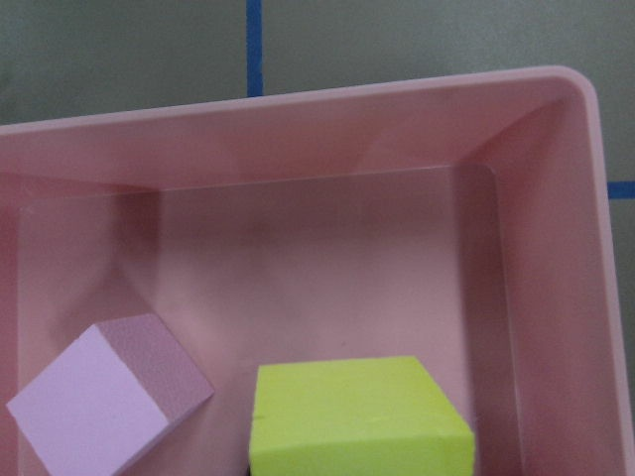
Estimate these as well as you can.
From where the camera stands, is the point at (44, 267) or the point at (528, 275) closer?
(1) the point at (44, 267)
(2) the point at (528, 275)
(2)
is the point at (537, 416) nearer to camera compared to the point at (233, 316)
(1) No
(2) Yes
(2)
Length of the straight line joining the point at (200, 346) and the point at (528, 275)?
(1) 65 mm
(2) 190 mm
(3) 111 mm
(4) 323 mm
(2)
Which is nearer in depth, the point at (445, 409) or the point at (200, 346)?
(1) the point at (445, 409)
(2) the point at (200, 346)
(1)
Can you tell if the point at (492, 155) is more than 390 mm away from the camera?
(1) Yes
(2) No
(2)
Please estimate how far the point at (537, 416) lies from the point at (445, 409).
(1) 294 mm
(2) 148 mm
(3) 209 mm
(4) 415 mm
(2)
